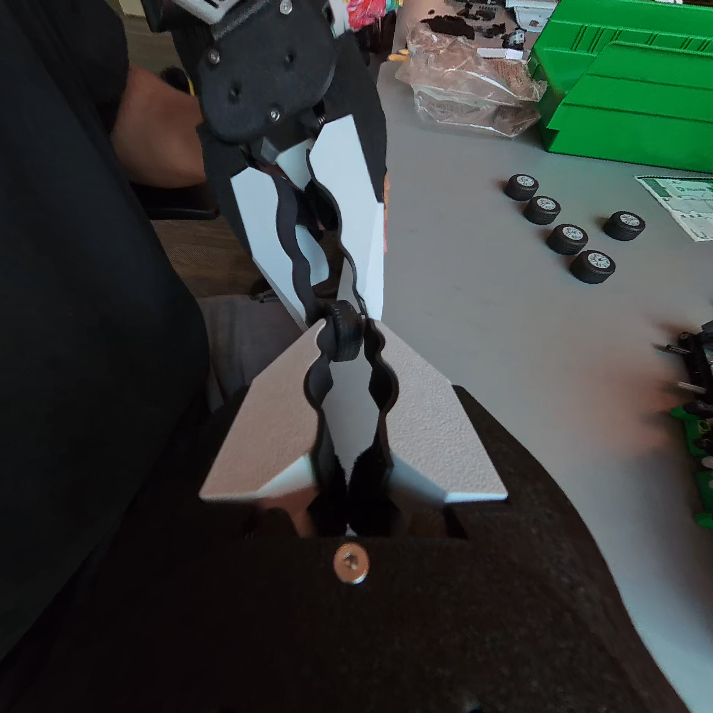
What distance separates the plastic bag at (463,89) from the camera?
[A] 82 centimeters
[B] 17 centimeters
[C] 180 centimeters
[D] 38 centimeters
[D]
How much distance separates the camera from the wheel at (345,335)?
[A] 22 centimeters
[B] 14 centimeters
[B]
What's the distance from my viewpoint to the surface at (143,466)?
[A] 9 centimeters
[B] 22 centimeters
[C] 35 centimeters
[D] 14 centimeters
[B]
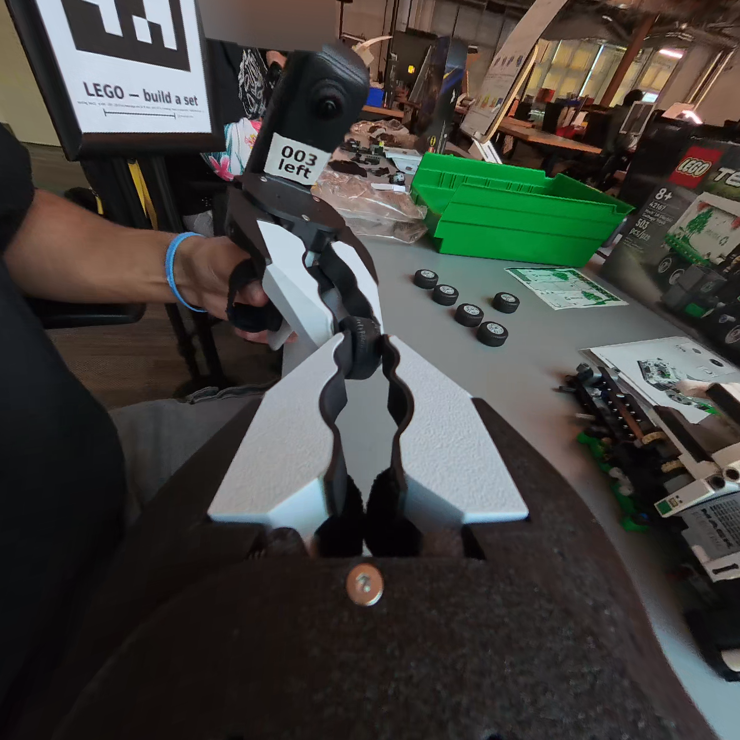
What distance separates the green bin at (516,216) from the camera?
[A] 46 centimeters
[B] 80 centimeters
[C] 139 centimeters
[A]
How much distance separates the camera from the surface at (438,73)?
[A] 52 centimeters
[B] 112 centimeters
[B]
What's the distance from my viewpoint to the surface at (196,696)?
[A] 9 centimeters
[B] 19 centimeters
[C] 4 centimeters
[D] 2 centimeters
[C]
